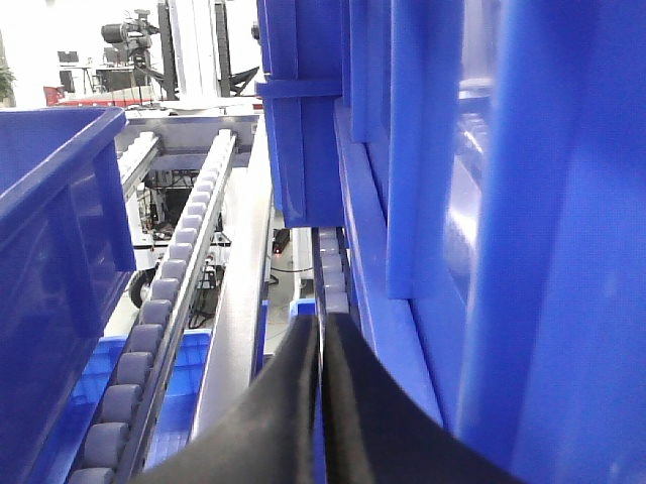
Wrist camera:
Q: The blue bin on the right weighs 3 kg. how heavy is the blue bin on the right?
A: 3 kg
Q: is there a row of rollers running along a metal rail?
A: yes, there is
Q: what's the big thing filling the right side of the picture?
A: It's a blue plastic bin.
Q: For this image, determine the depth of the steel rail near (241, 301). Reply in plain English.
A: About 44.7 centimetres from the camera.
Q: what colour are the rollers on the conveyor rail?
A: The rollers are grey.
